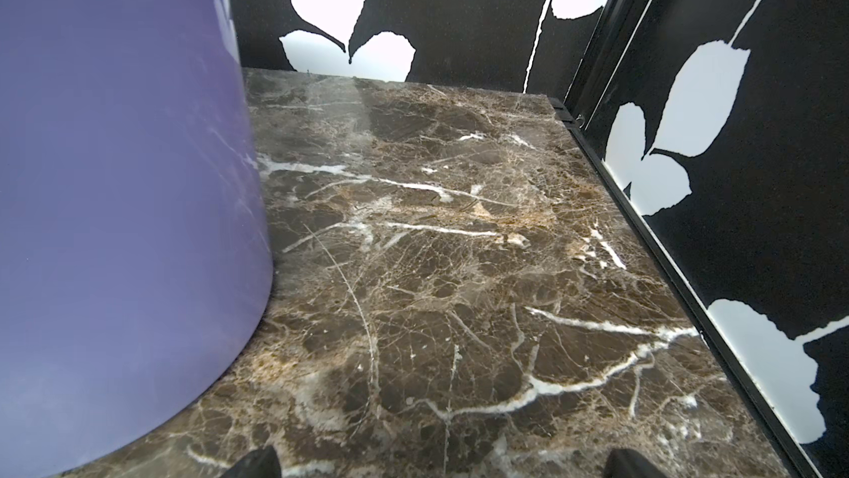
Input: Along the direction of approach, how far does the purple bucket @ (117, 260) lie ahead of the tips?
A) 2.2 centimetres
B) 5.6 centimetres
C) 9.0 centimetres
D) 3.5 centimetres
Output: A
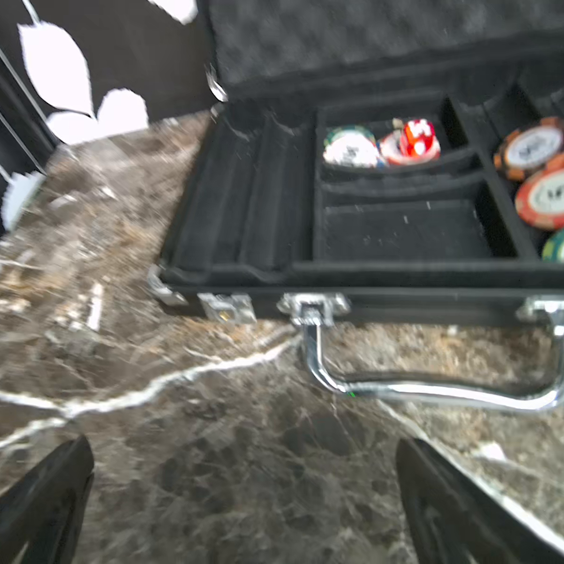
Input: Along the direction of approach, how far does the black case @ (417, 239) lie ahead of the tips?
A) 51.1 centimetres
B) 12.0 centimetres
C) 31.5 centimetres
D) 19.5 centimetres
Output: B
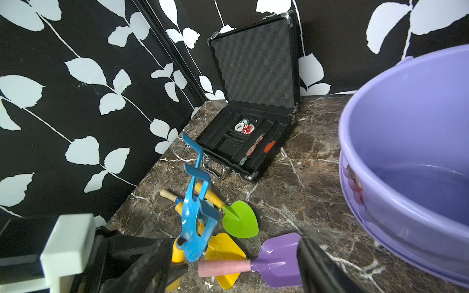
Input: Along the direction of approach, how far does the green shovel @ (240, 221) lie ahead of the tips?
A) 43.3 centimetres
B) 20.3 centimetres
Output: B
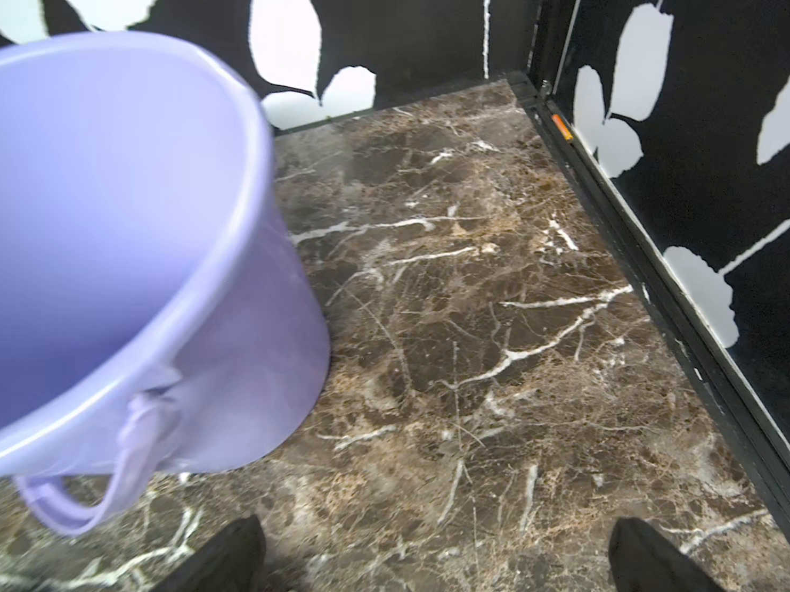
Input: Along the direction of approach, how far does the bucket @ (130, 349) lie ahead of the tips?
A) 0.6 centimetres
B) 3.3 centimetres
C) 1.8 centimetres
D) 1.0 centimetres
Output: B
